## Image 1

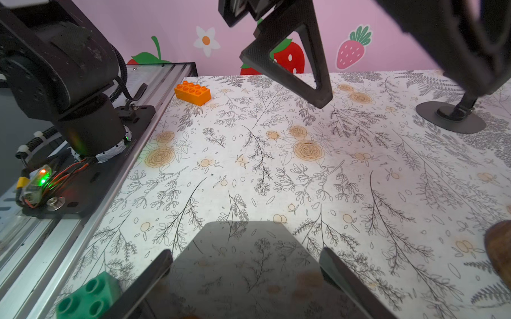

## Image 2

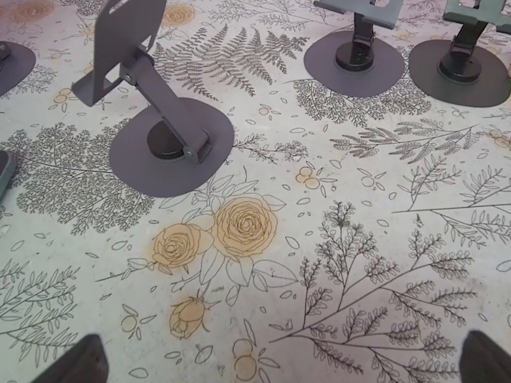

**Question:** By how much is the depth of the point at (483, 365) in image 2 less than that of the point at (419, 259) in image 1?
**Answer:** 87 mm

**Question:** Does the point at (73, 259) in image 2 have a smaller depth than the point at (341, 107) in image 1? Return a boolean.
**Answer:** True

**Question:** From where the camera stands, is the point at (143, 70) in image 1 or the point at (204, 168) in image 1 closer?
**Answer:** The point at (204, 168) in image 1

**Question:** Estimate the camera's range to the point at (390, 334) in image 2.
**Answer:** 188 mm

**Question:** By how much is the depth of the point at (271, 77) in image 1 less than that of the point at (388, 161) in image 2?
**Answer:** 94 mm

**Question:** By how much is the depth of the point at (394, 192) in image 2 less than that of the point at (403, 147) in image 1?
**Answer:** 36 mm

